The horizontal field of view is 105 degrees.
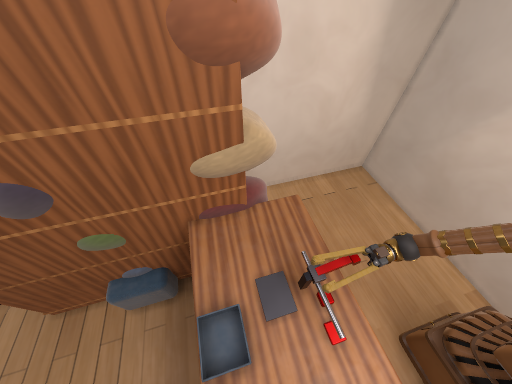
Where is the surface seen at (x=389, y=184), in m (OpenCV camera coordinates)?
(1.456, -0.082, 2.137)

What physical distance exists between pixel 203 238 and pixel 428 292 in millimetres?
1802

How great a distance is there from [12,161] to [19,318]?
163.7 cm

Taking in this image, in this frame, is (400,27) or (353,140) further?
(353,140)

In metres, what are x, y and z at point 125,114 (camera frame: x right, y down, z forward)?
(-0.380, -0.226, 0.570)

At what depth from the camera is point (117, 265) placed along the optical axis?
45.94 inches

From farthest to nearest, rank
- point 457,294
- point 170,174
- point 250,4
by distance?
point 457,294 → point 170,174 → point 250,4

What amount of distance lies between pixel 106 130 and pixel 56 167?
22.3cm

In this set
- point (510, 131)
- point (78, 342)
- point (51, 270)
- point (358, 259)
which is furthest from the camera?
point (78, 342)

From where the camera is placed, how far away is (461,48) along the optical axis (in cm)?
134.4

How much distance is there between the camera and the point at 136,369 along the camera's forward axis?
1244 millimetres

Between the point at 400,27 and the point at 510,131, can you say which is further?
the point at 400,27

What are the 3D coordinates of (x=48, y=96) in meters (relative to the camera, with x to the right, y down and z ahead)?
(-0.519, -0.239, 0.491)

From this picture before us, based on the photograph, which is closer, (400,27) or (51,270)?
(51,270)

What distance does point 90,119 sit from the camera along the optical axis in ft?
1.82

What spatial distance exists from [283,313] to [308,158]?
1.63 m

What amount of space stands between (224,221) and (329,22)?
1.37 m

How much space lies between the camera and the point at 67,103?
0.51m

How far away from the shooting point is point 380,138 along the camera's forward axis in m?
2.12

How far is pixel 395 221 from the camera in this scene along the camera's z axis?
6.414 feet

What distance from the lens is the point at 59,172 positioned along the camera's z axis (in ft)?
2.11

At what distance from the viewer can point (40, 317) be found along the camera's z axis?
141.9 cm

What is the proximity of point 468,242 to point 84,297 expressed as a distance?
2037mm
